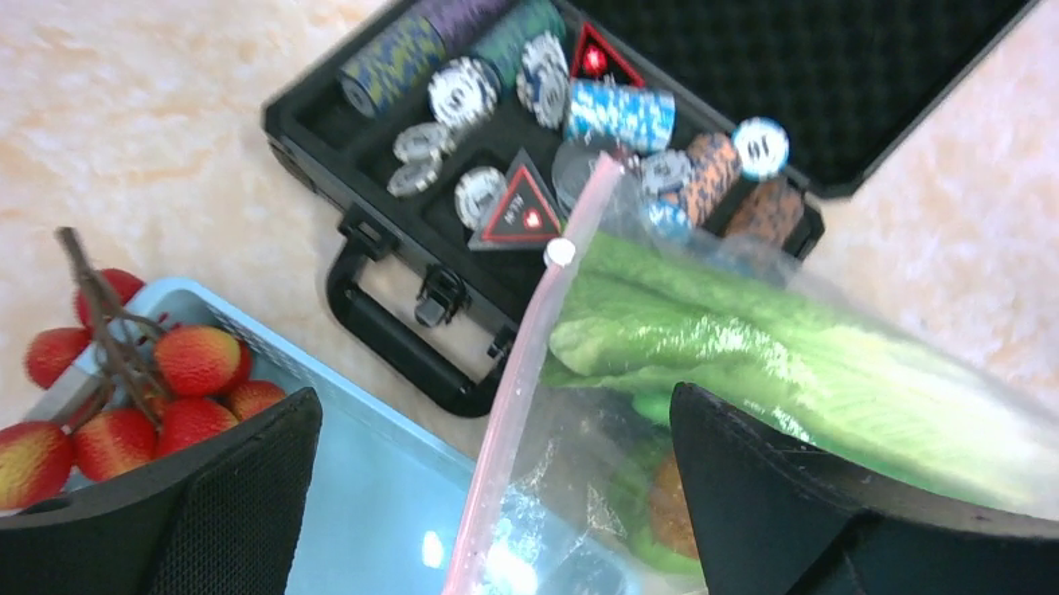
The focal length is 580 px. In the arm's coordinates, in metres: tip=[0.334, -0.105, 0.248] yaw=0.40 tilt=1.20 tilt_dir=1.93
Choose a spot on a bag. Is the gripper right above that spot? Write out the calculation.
Bag: pixel (661, 309)
Going straight down, the gripper lands at: (463, 458)
Gap right in the image ≈ 0.092 m
Gap up in the image ≈ 0.068 m
Image right, in the arm's axes = (cos(yaw), sin(yaw)) = (cos(0.40), sin(0.40)) = (0.921, 0.389)
Image up, in the arm's axes = (-sin(yaw), cos(yaw)) = (-0.389, 0.921)
Move = gap right × image right + gap up × image up = 0.092 × (0.921, 0.389) + 0.068 × (-0.389, 0.921) = (0.058, 0.098) m
Goal = tip + move = (0.334, -0.105) + (0.058, 0.098) = (0.392, -0.007) m
Length of the move = √(0.058² + 0.098²) = 0.114 m
Lined up (within 0.02 m)? 0.114 ≥ 0.02, so no
